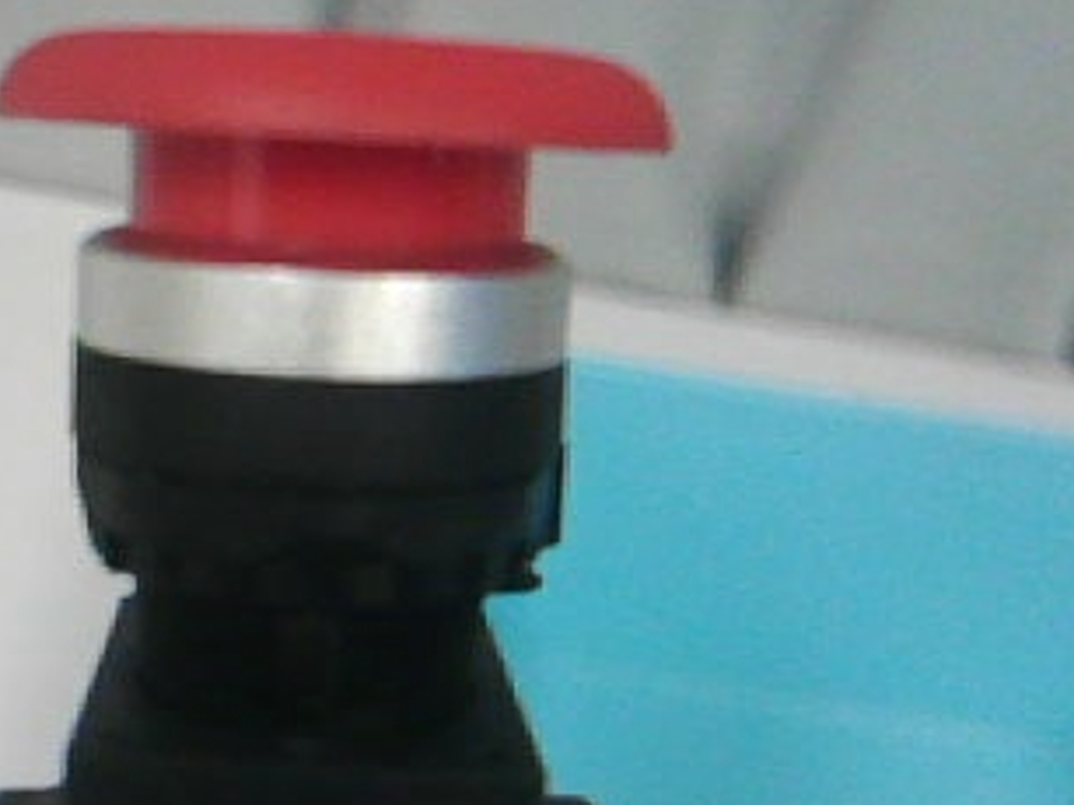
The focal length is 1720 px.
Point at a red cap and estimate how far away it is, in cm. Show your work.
Position in the image: (323, 148)
Edges: (325, 265), (338, 34)
Span in pixels = √((338 − 325)² + (265 − 34)²) = 231 px
Actual span ≈ 1.2 cm
Depth = focal length × actual span / span in pixels = 1720 × 1.2 / 231 = 8.9 cm
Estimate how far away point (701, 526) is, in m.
0.391
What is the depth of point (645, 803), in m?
0.410
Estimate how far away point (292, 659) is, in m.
0.092
